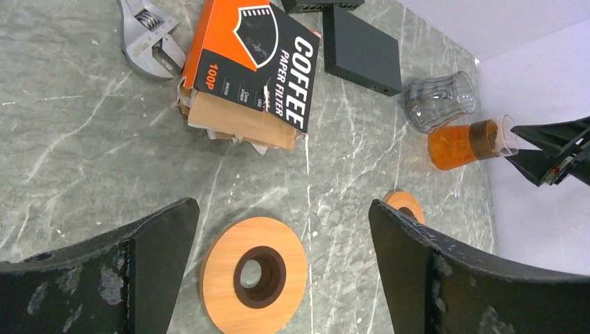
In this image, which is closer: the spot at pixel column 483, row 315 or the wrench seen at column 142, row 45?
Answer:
spot at pixel column 483, row 315
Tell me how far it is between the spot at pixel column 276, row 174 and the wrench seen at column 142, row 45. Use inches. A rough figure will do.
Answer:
8
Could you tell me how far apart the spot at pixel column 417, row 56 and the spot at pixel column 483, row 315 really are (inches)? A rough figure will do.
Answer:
26
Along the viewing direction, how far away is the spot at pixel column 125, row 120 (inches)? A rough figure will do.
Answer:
11
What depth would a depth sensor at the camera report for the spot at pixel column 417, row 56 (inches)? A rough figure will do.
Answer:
24
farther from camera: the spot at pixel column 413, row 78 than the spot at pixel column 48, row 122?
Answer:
Yes
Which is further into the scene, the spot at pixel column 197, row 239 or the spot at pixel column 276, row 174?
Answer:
spot at pixel column 276, row 174
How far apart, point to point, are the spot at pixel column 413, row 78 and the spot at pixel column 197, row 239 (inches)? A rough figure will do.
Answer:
20
